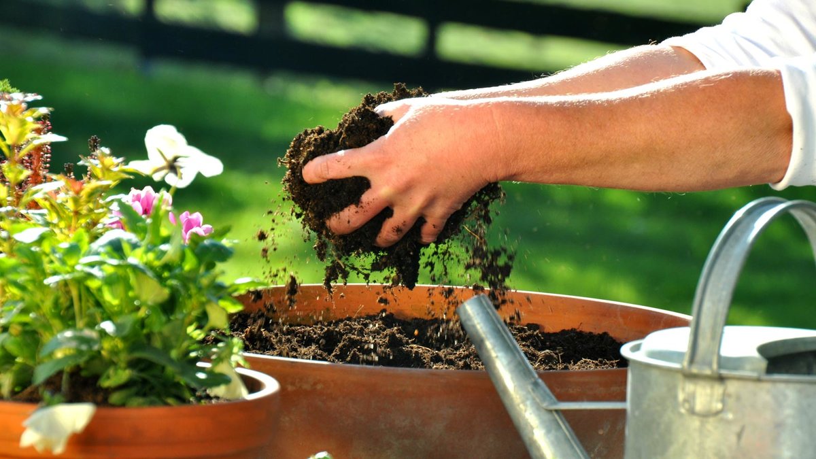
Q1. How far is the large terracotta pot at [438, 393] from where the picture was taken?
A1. 1.28 metres from the camera.

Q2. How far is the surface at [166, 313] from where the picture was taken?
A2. 1.13 metres from the camera.

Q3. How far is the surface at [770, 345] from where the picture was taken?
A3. 1.14 metres from the camera.

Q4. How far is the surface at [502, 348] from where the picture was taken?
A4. 1.23 metres from the camera.

